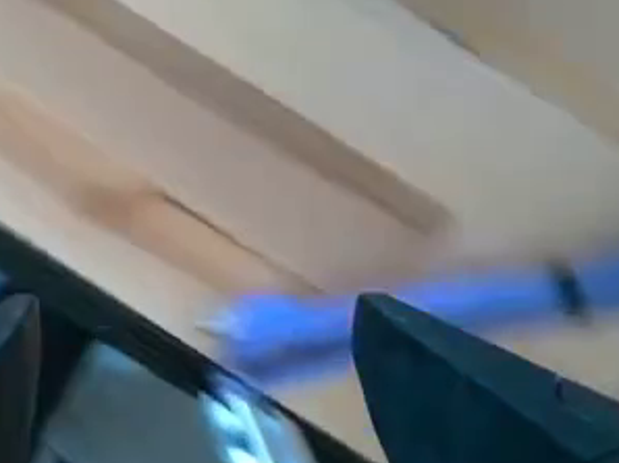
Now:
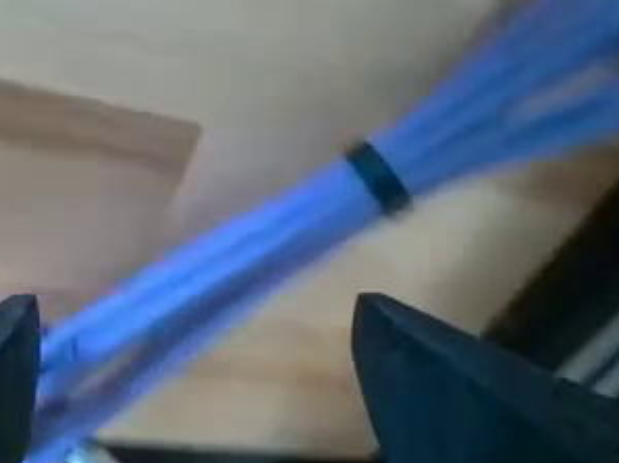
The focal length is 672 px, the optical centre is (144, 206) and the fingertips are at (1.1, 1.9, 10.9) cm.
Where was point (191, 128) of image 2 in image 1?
[447, 214]
